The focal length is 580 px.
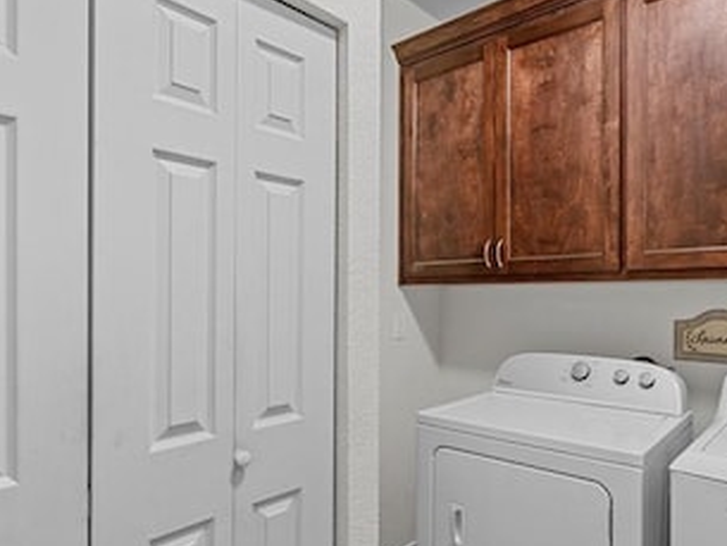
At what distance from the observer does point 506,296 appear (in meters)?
2.53

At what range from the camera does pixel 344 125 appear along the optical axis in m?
1.49

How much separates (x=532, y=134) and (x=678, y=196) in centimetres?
57

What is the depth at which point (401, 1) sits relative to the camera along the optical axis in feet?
8.61

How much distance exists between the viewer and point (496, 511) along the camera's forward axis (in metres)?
1.62

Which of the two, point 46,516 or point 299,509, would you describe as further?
point 299,509

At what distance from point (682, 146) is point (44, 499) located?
179 centimetres

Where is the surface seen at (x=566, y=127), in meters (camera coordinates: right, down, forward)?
(0.70, -0.49, 1.95)

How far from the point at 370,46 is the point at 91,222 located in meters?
0.87

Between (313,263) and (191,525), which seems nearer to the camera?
(191,525)

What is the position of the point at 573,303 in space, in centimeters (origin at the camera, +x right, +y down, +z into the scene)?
(87, 13, 229)

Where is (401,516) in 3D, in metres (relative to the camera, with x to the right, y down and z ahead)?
(0.19, 1.13, 2.58)

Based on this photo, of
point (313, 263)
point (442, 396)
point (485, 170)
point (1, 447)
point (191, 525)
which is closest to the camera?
point (1, 447)

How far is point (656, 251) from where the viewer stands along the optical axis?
5.61 feet

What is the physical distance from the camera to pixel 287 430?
4.42ft

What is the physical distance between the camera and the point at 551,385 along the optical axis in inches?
80.7

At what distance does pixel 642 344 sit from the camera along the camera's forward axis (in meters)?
2.07

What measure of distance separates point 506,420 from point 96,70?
1.41m

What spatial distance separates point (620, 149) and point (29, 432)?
1727 millimetres

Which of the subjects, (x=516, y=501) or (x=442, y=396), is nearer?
(x=516, y=501)

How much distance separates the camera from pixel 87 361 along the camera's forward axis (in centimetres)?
104

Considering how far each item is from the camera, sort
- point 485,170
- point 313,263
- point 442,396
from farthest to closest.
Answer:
point 442,396 > point 485,170 > point 313,263

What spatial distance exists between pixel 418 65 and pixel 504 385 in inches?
53.9
